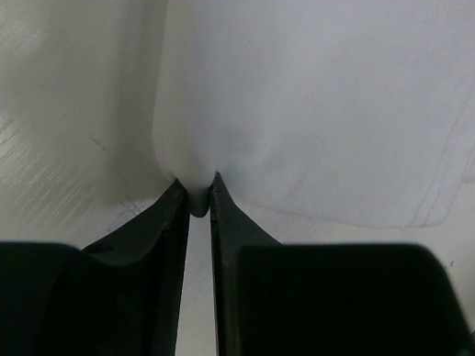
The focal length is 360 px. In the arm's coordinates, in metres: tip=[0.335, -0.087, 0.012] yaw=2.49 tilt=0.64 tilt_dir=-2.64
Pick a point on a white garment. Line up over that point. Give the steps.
White garment: at (314, 72)
Going straight down, the gripper lands at: (198, 179)
Error right in the image ≈ 0.049 m
Error up in the image ≈ 0.043 m
Image right, in the arm's axes = (cos(yaw), sin(yaw)) = (cos(2.49), sin(2.49)) = (-0.795, 0.606)
Image up, in the arm's axes = (-sin(yaw), cos(yaw)) = (-0.606, -0.795)
Move = error right × image right + error up × image up = 0.049 × (-0.795, 0.606) + 0.043 × (-0.606, -0.795) = (-0.065, -0.004) m
New position = tip + move = (0.335, -0.087) + (-0.065, -0.004) = (0.270, -0.091) m
Length of the move = √((-0.065)² + (-0.004)²) = 0.065 m
Lined up to begin with (within 0.02 m)? 0.065 ≥ 0.02, so no
